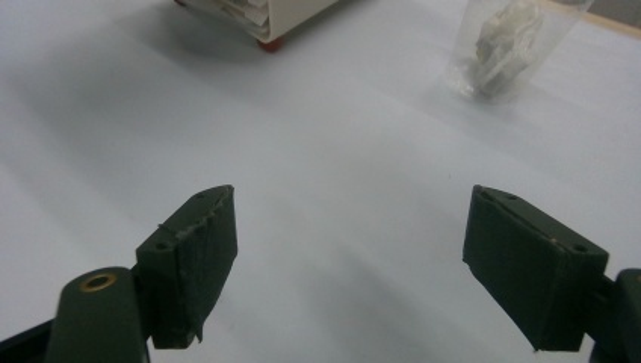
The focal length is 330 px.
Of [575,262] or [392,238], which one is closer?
[575,262]

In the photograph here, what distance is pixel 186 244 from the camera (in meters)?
0.068

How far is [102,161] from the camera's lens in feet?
0.542

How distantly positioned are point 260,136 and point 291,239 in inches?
2.48

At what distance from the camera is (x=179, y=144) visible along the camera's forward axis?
0.174 meters

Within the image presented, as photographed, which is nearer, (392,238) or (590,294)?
(590,294)

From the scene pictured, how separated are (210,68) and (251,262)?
0.437 feet

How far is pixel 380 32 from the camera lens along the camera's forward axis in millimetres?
243

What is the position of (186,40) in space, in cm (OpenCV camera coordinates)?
(-9.2, -9.8, 22.6)

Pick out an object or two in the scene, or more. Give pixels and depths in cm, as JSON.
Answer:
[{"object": "cup", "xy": [502, 46], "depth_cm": 17.5}]

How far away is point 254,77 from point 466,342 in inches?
7.06

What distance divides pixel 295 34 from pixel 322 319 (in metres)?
0.194

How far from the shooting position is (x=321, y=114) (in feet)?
0.628

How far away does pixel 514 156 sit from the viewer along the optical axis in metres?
0.181

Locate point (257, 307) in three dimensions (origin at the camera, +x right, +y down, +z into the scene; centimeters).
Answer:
(-2.5, 5.1, 13.1)

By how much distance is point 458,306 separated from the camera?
13.5 centimetres

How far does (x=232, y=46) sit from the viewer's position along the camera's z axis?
0.224 meters

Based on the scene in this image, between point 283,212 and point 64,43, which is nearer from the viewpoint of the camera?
point 283,212
